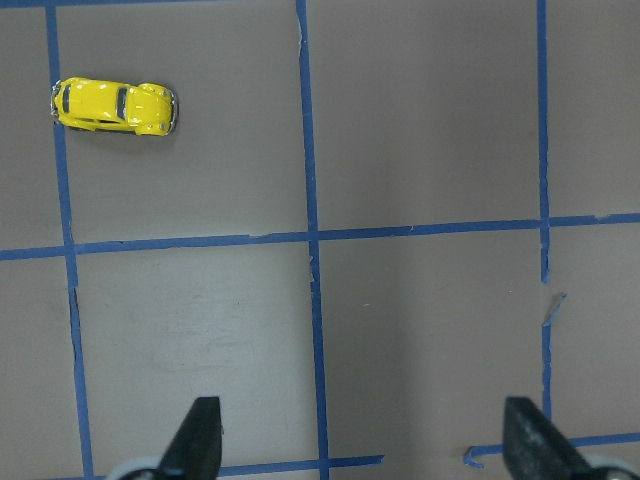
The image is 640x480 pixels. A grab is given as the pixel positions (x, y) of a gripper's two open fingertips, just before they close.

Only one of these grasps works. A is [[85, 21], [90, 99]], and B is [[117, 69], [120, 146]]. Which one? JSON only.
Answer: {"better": "B", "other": "finger_hits_object"}

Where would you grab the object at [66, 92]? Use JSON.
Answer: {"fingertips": [[110, 141], [114, 74]]}

